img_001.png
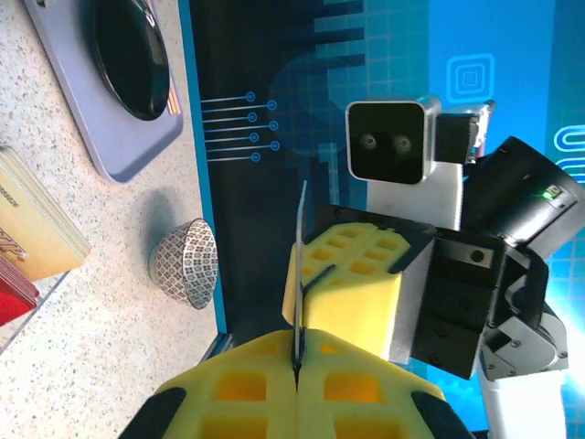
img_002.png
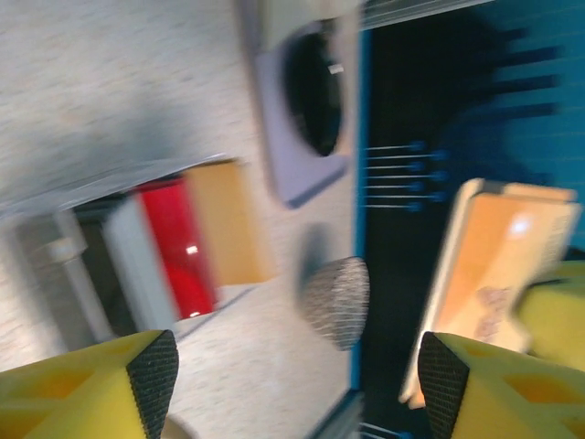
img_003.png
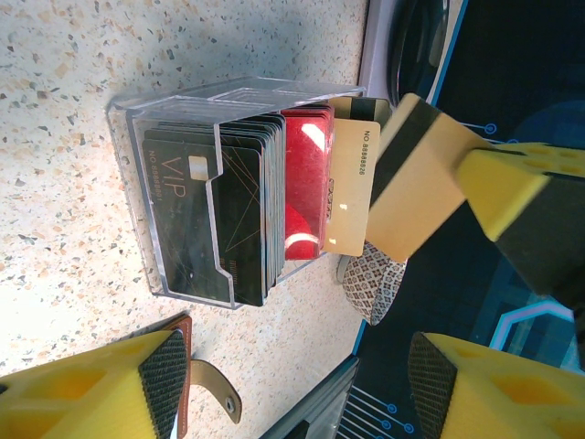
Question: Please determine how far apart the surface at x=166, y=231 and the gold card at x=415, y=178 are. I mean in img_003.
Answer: 129mm

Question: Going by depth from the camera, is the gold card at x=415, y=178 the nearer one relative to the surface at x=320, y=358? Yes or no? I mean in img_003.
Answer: yes

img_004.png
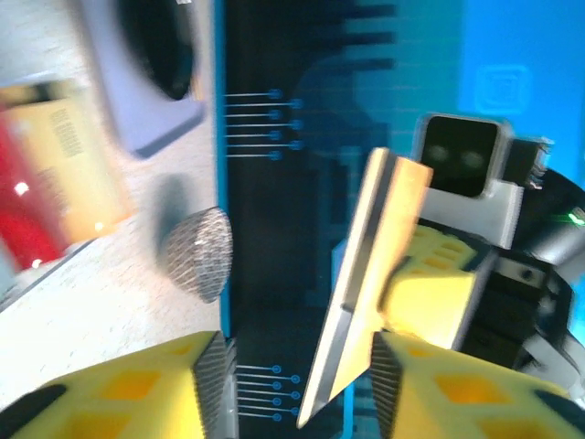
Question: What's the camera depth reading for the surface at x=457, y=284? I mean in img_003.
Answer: 620mm

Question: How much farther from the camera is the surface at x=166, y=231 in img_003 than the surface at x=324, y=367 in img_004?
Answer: 56mm

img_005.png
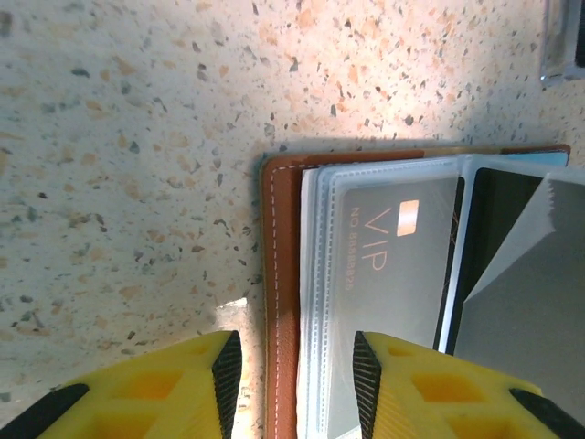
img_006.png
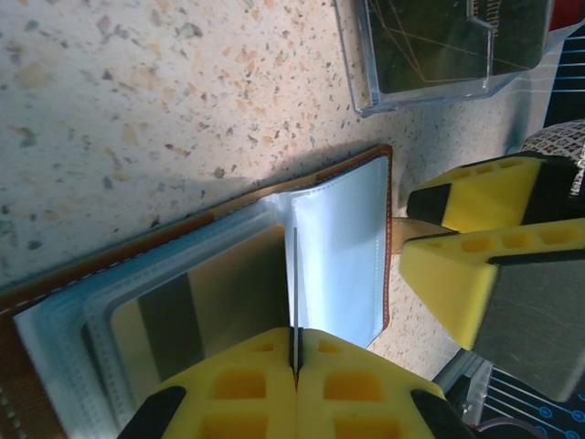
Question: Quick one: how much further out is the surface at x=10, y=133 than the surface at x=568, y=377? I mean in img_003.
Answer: 56mm

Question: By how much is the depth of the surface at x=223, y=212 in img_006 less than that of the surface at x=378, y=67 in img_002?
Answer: 582mm

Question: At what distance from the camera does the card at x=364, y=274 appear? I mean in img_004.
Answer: 112mm

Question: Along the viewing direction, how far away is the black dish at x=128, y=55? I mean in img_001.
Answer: 401mm

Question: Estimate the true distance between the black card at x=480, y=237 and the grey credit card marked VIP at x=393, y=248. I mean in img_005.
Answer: 40mm

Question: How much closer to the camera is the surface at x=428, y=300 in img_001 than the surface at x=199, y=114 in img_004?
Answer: 342mm

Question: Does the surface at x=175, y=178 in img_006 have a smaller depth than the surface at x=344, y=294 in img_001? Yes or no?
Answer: yes

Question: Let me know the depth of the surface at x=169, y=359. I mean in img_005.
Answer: 72mm

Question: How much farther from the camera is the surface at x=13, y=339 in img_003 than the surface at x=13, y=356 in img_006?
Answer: 75mm

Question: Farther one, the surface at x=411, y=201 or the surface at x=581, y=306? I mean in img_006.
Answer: the surface at x=411, y=201

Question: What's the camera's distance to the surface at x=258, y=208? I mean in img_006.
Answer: 107mm

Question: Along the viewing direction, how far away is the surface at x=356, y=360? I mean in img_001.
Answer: 72mm

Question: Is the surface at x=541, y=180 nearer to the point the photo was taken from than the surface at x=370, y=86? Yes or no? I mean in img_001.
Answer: yes

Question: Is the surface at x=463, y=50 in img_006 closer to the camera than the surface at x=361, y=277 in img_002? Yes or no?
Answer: yes

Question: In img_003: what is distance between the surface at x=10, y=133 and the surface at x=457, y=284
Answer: 647mm

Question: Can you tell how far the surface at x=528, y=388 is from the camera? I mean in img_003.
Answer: 67mm

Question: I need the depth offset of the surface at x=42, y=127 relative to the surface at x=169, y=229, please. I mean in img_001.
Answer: -215mm

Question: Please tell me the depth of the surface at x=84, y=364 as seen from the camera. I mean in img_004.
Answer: 310mm

